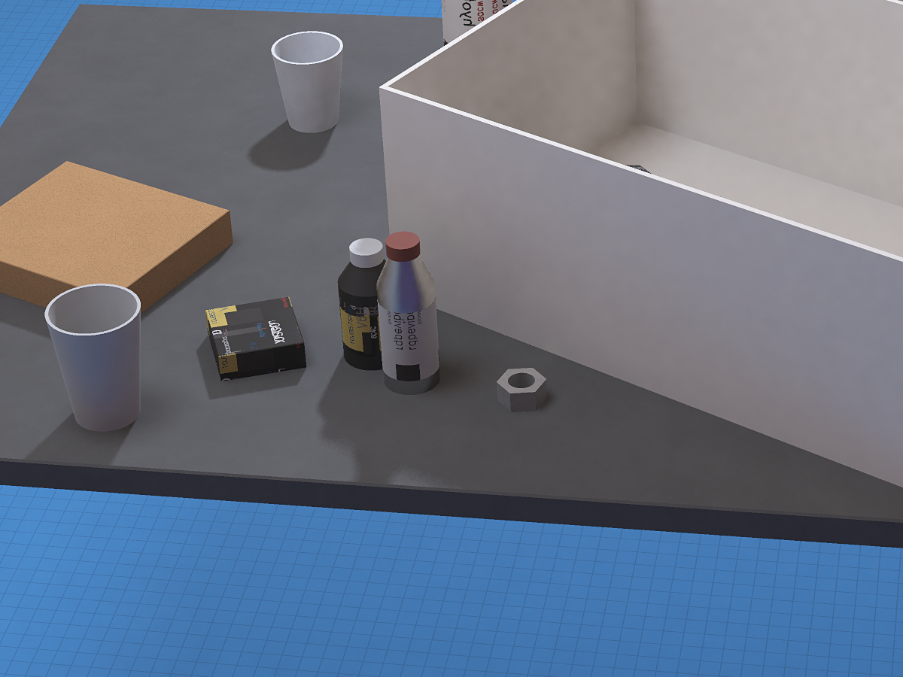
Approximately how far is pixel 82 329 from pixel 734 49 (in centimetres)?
72.6

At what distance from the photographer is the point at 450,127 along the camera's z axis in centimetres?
245.1

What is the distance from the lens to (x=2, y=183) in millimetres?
2818

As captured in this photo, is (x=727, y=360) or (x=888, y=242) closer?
(x=727, y=360)

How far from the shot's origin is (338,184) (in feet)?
9.126

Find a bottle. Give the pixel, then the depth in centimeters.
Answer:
[407, 318], 241.6 centimeters

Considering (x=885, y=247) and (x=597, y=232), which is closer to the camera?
(x=597, y=232)

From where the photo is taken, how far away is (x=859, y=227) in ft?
8.716

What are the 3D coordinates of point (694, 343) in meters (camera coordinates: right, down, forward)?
(0.211, 0.004, 2.385)

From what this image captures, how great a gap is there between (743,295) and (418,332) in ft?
0.973

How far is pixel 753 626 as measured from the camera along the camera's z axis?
10.861 feet

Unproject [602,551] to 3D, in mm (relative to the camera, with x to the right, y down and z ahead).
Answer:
(189, 268, 3447)

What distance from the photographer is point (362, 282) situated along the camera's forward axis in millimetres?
2453

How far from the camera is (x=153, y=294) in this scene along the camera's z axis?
2605 millimetres

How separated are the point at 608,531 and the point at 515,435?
3.613ft

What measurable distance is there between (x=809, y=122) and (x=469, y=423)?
53.0 cm

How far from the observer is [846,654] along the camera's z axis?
3.258 metres

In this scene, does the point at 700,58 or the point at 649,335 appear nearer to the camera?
the point at 649,335
